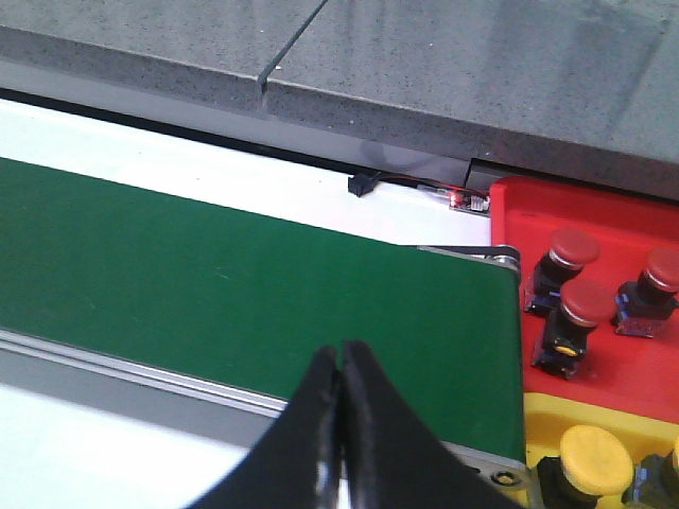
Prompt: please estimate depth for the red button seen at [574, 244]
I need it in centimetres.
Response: In this image, the depth of the red button seen at [574, 244] is roughly 40.7 cm.

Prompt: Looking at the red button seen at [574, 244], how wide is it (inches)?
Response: The estimated width of the red button seen at [574, 244] is 1.4 in.

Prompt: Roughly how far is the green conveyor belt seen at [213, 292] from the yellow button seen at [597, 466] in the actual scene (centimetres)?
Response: Straight-line distance, the green conveyor belt seen at [213, 292] to the yellow button seen at [597, 466]: 25.0 cm.

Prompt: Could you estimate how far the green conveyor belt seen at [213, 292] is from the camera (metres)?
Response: The distance from the camera to the green conveyor belt seen at [213, 292] is 0.353 m.

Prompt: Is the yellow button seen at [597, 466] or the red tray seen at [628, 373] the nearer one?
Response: Of the red tray seen at [628, 373] and the yellow button seen at [597, 466], the one nearer the lens is the yellow button.

